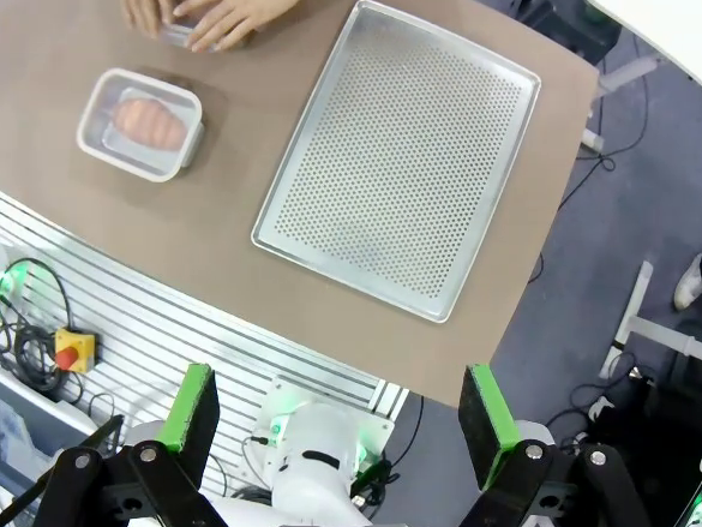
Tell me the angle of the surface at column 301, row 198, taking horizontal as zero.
1 deg
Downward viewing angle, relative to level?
85 deg
